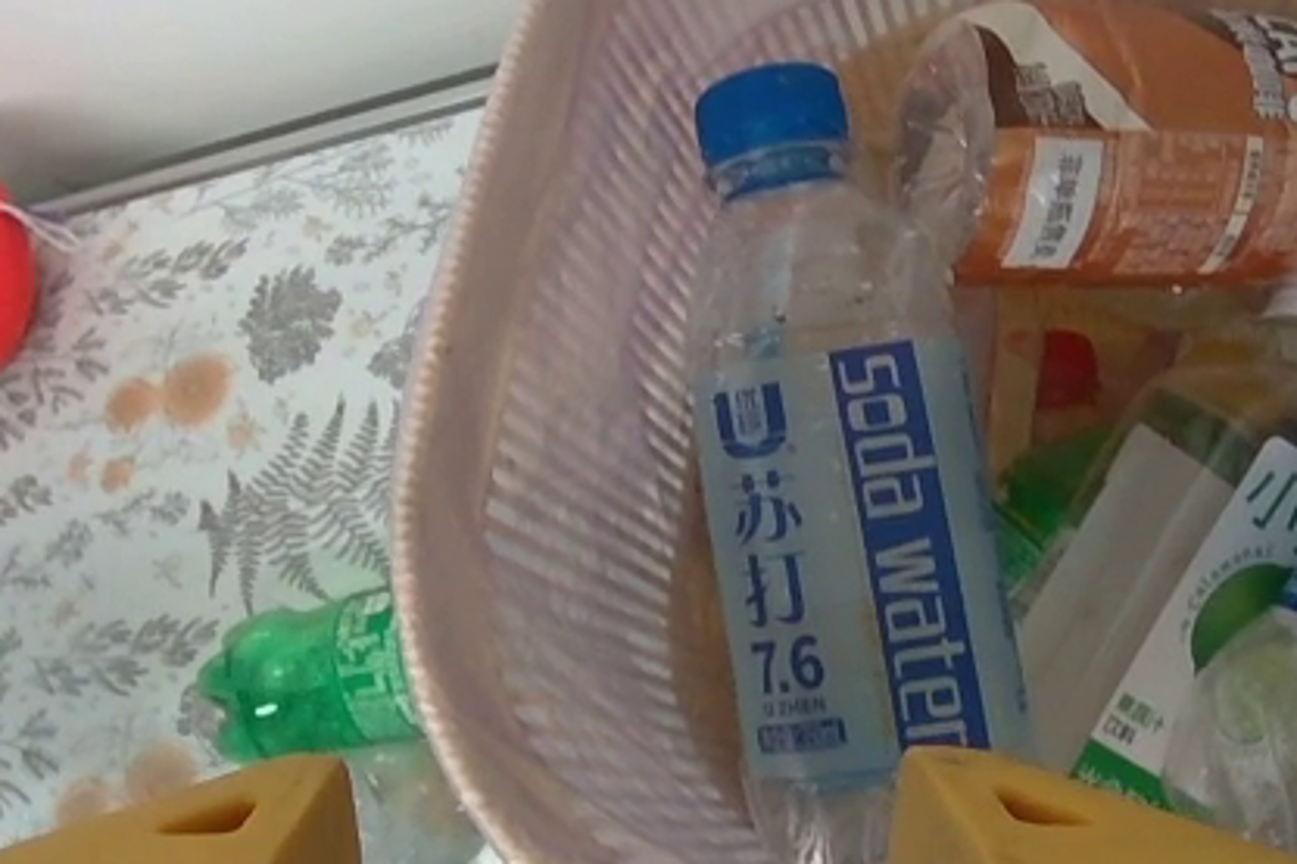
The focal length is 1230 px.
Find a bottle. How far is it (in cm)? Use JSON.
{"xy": [834, 413], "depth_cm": 22.7}
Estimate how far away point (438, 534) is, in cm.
19.8
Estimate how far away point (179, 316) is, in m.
0.646
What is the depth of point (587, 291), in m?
0.241
